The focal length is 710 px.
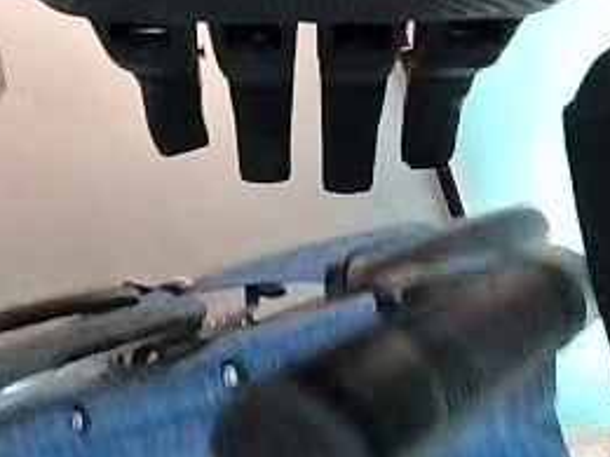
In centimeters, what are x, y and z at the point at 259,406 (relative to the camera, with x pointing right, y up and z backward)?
(-0.5, -2.2, -8.5)

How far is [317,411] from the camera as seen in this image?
0.083 meters

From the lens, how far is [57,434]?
0.303m

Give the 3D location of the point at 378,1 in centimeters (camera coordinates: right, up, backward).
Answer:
(0.8, 2.6, -8.1)

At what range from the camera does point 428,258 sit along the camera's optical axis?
0.241m

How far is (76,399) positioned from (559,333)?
0.791ft

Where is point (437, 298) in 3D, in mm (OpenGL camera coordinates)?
(19, -10, -98)

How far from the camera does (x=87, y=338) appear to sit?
0.328 meters

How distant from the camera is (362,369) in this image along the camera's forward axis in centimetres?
8.5

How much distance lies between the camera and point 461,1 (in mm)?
82

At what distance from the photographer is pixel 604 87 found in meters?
0.061

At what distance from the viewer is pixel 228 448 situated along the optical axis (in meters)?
0.089

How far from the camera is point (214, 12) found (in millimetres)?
84
